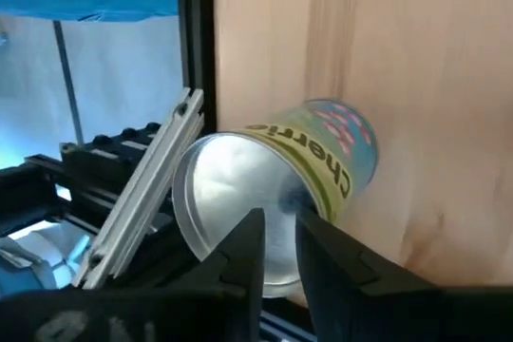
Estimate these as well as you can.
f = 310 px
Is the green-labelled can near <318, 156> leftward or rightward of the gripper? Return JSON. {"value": "right"}
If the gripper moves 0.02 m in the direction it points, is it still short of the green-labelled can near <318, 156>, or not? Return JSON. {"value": false}
